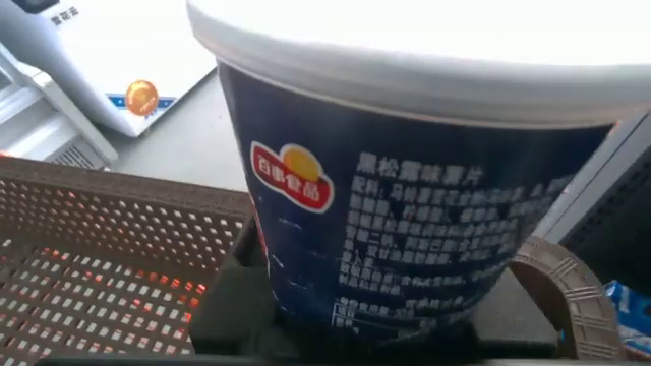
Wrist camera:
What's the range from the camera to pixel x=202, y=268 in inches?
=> 9 inches
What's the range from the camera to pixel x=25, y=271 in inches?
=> 11 inches
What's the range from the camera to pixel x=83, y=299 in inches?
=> 10 inches
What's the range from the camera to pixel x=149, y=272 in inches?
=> 10 inches
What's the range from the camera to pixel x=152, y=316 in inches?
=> 9 inches
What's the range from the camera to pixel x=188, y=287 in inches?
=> 10 inches
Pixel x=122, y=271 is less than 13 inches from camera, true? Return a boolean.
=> true
